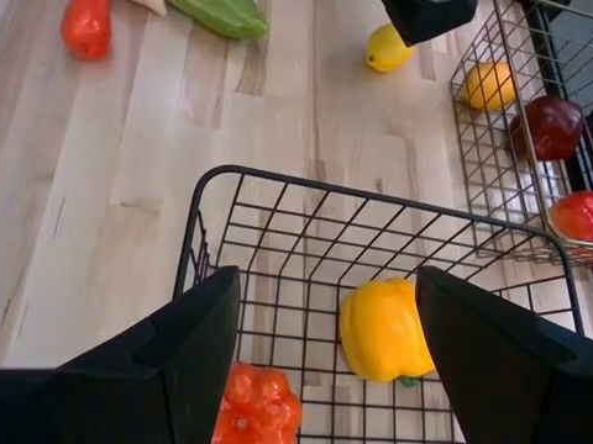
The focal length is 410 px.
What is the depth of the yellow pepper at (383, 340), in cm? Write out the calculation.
Physical span ≈ 7.6 cm
Edge pixels: (369, 281), (393, 379)
Apparent span = √((393 − 369)² + (379 − 281)²) = 101 px
Depth = focal length × physical span / apparent span = 410 × 7.6 / 101 = 30.9 cm
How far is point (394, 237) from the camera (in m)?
0.414
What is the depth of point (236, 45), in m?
0.442
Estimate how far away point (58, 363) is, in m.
0.293
